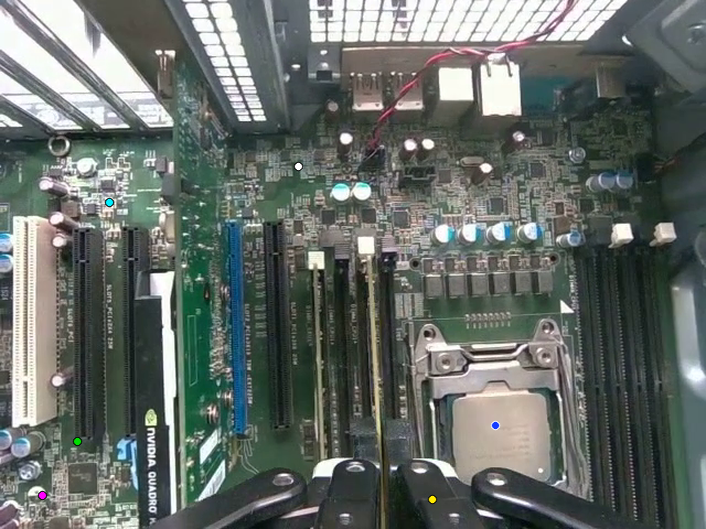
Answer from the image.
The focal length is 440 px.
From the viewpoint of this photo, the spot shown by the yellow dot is 9.8 cm away.
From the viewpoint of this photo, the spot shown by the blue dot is 19.2 cm away.
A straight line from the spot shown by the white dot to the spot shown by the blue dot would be 14.6 cm long.
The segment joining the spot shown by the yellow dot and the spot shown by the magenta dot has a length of 18.0 cm.
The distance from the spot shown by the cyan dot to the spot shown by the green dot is 10.6 cm.
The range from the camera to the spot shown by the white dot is 20.2 cm.
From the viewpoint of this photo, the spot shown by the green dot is 18.8 cm away.
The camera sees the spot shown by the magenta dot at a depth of 18.5 cm.
